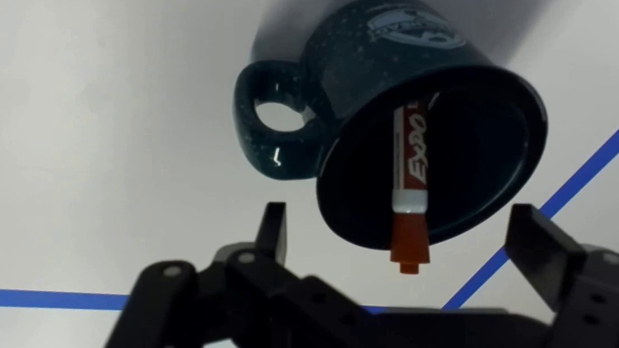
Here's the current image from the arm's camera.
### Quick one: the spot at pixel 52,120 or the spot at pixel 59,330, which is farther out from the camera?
The spot at pixel 59,330.

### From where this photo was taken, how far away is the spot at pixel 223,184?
Roughly 28 cm.

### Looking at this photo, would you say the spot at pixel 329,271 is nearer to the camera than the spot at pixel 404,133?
No.

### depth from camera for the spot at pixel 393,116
Roughly 21 cm.

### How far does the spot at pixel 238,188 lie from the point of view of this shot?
Roughly 29 cm.

